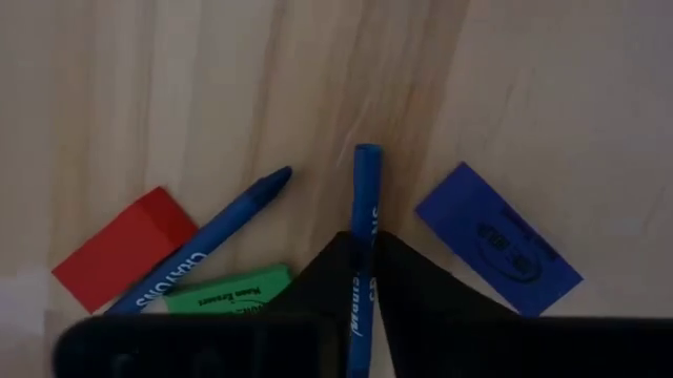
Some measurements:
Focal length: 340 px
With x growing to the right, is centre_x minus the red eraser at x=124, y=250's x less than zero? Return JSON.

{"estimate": "no"}

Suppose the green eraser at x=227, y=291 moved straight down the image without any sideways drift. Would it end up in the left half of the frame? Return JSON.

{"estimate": "yes"}

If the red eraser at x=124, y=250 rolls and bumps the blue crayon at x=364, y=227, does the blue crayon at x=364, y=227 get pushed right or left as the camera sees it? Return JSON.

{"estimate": "right"}

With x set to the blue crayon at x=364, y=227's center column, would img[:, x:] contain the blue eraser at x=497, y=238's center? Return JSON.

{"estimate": "yes"}

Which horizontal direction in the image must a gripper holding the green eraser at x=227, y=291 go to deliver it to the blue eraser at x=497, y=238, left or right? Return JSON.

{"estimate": "right"}

